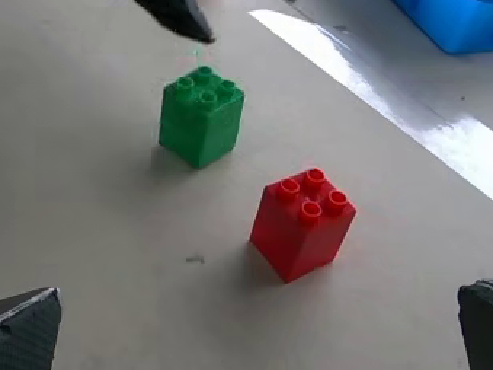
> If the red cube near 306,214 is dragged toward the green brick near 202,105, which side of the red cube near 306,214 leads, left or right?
left
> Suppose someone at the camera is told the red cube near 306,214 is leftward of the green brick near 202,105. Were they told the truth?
no
